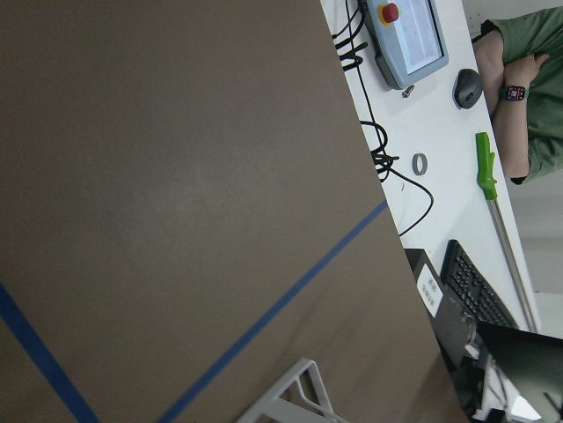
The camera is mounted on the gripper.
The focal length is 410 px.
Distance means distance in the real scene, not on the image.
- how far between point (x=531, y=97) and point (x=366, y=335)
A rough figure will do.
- Roughly 103 cm in a straight line.
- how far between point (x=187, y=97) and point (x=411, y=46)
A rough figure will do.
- Roughly 55 cm in a straight line.
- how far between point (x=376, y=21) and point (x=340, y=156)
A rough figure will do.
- Roughly 33 cm in a straight line.
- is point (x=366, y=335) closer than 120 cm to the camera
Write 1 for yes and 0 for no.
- 1
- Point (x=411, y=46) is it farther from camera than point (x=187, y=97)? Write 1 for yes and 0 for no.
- 1
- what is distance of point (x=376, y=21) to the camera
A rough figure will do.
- 67 cm, roughly.
